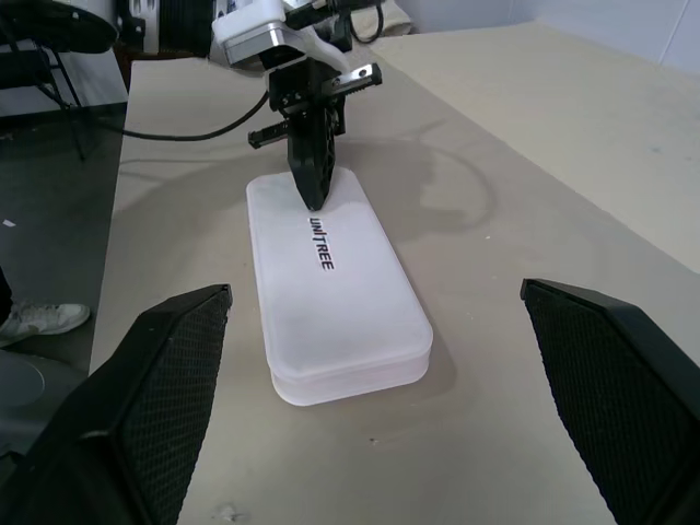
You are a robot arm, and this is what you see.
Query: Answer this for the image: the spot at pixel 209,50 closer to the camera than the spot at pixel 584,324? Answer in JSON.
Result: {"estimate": false}
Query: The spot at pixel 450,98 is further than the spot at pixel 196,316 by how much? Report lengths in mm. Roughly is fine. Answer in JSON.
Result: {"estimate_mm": 416}
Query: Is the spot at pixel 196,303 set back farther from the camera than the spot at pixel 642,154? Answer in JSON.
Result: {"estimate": false}
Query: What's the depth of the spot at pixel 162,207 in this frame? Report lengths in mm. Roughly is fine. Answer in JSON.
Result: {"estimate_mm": 350}
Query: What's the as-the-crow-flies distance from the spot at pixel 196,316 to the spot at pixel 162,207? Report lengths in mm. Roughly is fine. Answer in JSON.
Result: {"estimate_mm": 301}
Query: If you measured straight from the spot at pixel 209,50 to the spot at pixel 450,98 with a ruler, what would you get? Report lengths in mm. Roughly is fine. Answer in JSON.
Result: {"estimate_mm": 286}
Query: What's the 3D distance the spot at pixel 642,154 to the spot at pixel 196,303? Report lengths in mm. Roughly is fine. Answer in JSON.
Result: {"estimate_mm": 431}
